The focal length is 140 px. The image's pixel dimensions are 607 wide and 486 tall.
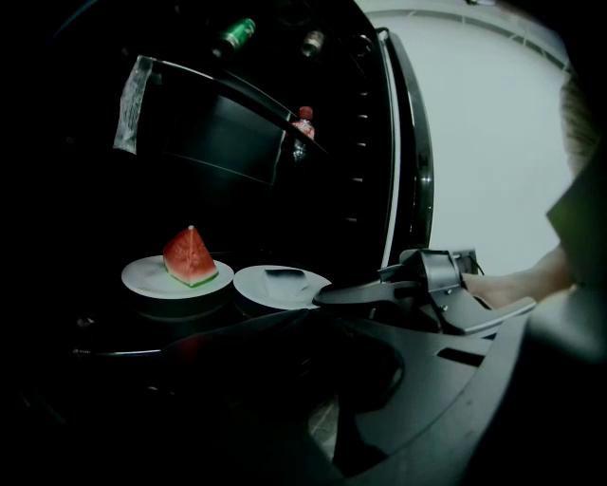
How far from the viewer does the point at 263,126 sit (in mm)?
311

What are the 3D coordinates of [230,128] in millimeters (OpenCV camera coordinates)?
(-177, -262, 255)

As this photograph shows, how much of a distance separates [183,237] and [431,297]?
0.834ft

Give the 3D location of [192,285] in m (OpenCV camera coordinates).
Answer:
(-0.127, 0.048, 0.128)

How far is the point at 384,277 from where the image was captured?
0.406 ft

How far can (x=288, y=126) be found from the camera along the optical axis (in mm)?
121

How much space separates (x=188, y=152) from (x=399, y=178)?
0.40 metres

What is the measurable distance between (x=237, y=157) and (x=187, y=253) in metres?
0.26

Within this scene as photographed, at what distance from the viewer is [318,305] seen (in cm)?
14.7

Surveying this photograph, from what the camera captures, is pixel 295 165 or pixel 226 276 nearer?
pixel 226 276

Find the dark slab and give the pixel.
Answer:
[284,276]

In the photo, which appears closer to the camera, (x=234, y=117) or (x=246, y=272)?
(x=246, y=272)

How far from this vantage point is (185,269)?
0.430 ft

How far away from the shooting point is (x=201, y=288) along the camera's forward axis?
133mm

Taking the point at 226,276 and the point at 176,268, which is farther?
the point at 226,276

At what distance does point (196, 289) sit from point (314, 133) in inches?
12.28

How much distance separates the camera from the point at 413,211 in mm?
197

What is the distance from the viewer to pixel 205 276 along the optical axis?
0.15m
